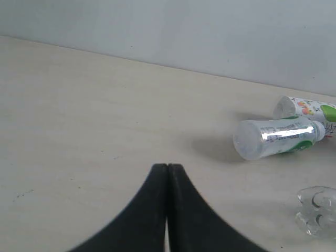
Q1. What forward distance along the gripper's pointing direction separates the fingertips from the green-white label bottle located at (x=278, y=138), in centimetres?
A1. 26.4 centimetres

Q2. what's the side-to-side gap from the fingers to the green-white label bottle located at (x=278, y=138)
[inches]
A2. right: 6.7 inches

